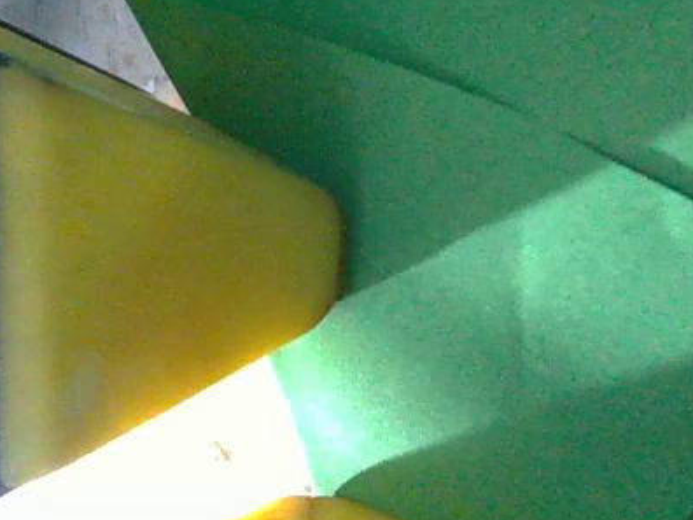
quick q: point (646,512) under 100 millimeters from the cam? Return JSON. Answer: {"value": true}
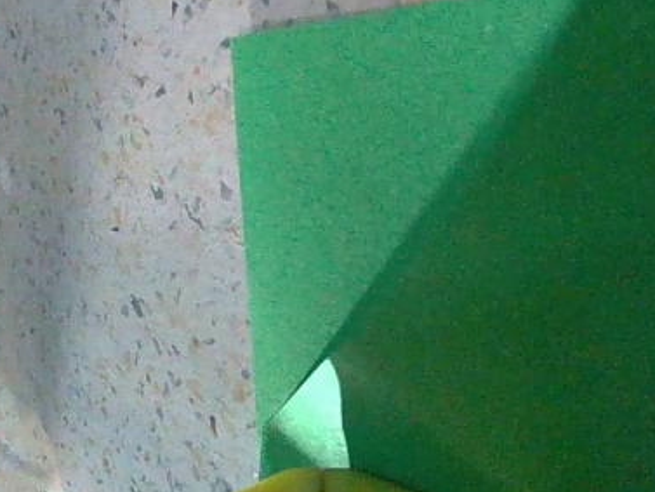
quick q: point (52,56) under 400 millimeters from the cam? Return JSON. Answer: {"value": true}
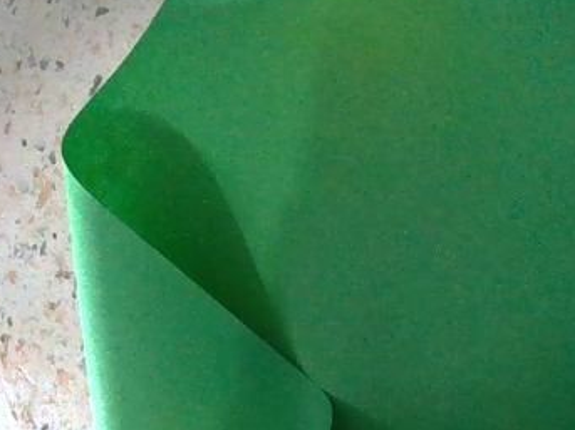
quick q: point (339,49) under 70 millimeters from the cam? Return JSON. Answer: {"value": false}
